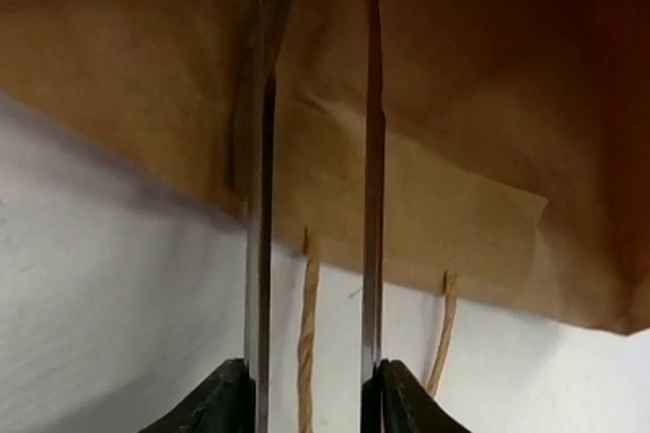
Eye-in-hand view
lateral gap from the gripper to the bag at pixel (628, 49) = 0.148 m to the right
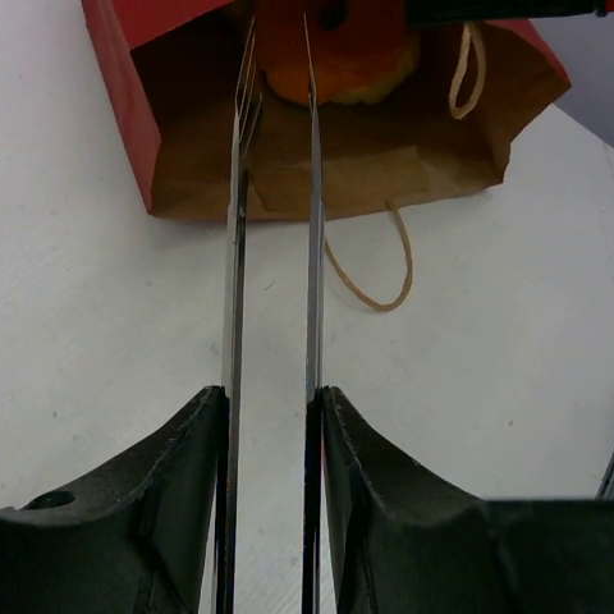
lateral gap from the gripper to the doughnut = 0.050 m to the right
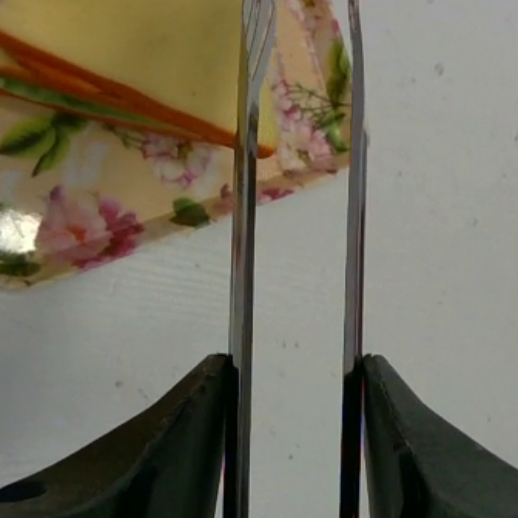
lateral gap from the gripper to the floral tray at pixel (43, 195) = 0.112 m to the left
